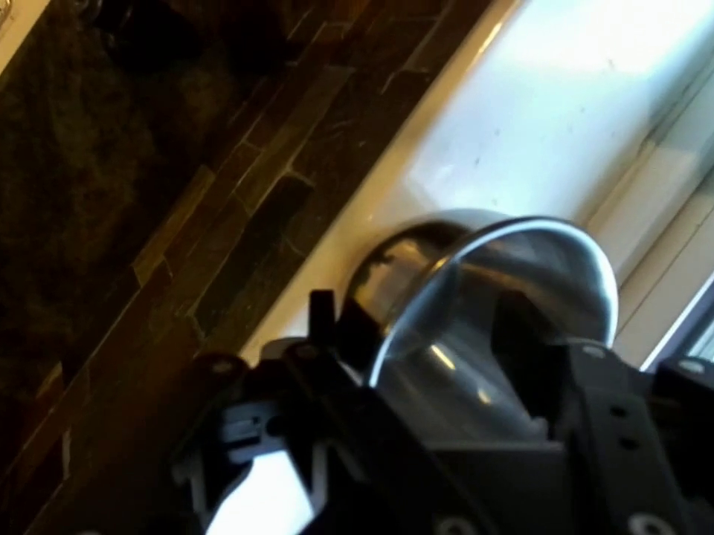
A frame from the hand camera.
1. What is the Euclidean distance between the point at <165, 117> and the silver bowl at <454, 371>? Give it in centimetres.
It's about 30.7 centimetres.
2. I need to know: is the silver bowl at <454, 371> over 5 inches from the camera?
Yes.
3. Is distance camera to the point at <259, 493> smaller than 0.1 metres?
No.
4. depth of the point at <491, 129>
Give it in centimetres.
Its depth is about 20.0 centimetres.
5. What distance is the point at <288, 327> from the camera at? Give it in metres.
Roughly 0.189 metres.
